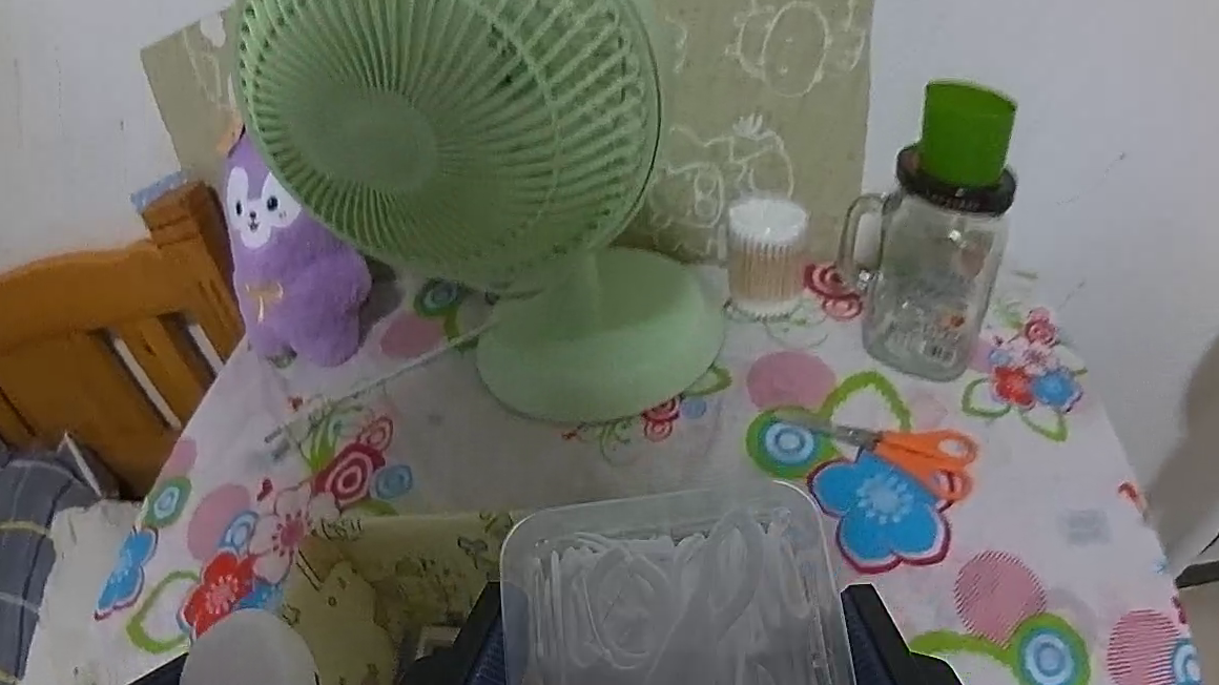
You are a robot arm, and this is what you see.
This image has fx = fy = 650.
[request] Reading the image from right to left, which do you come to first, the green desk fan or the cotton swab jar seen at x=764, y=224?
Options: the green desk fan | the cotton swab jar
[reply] the cotton swab jar
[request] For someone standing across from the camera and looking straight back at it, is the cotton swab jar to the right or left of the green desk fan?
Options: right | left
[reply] left
